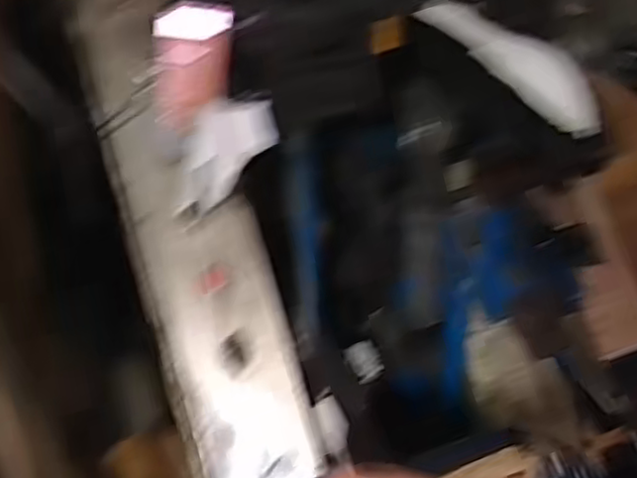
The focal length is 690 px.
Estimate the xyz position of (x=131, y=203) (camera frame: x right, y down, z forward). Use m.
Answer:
(-0.244, -0.048, 0.936)

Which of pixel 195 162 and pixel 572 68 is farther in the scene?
pixel 195 162

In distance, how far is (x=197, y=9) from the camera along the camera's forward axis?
831 millimetres

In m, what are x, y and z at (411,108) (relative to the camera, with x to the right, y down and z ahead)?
(0.106, -0.149, 0.775)

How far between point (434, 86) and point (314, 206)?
9.67 inches

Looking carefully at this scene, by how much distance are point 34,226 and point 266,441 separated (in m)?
0.548

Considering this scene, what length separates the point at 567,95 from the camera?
0.567 meters

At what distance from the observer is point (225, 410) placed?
0.862 m

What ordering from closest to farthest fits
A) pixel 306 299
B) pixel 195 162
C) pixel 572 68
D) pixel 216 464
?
pixel 572 68
pixel 195 162
pixel 216 464
pixel 306 299

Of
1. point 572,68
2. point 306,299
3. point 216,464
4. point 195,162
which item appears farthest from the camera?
point 306,299

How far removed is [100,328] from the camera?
1498 mm

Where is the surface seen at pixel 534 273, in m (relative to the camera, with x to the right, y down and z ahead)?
(0.214, 0.033, 0.673)

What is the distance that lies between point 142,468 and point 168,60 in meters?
0.754

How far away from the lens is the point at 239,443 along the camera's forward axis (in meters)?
0.853

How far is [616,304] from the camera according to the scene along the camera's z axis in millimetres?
963

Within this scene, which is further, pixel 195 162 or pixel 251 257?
pixel 251 257

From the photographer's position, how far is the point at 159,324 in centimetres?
89.7

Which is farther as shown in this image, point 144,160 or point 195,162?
point 144,160

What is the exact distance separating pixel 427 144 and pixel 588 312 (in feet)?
1.361

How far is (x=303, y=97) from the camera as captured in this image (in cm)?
81.9

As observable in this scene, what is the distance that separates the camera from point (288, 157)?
0.853m

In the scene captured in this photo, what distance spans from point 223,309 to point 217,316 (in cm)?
1.1

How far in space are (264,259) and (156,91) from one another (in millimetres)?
251
